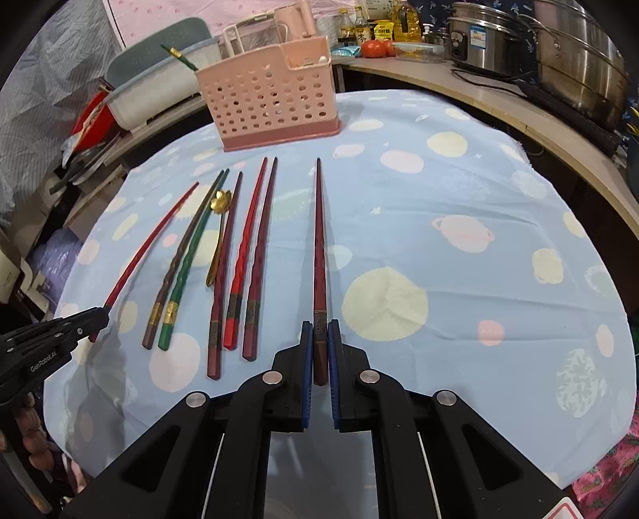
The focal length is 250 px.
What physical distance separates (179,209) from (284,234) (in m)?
0.17

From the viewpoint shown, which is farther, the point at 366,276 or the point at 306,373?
the point at 366,276

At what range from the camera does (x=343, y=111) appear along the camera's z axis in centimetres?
35.6

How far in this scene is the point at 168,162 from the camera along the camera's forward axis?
1.257 feet

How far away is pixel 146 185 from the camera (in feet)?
1.13

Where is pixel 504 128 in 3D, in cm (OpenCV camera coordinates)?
(31.9, -24.4, 29.0)

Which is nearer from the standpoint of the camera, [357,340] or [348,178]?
[357,340]

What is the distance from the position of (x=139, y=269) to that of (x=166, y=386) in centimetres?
14.2

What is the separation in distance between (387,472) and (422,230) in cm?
17.0

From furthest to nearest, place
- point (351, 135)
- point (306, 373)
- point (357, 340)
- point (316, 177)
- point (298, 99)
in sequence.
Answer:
point (351, 135) → point (298, 99) → point (316, 177) → point (357, 340) → point (306, 373)

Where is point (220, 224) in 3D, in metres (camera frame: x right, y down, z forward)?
(-0.098, -0.043, 0.226)

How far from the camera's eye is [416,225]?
0.598 ft

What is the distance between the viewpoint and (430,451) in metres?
0.05

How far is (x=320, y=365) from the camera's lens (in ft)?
0.38

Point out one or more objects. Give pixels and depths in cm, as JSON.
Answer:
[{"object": "caddy", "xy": [272, 96], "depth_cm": 26.2}]

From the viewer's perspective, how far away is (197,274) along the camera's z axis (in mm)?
192

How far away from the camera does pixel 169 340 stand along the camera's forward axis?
0.16m

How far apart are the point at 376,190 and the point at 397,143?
10.2cm
